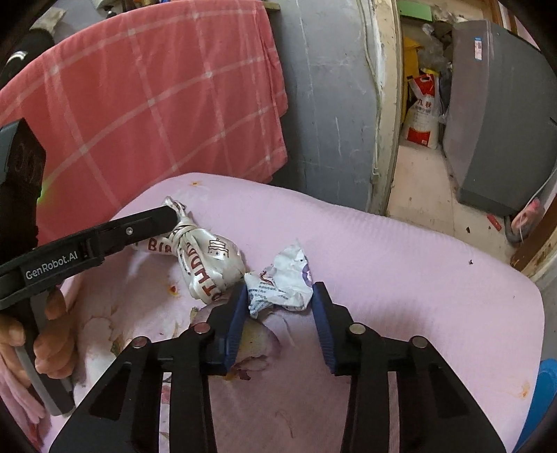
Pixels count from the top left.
How far does the camera sit from the crumpled white printed wrapper at [282, 279]?
Answer: It's roughly 11.7 cm from the lens.
please estimate depth for the printed sack at [423, 111]
Answer: Roughly 89.4 cm from the viewpoint.
I'm wondering how far the quilt at [400, 279] is from the bag at [212, 265].
Answer: 11.0 cm
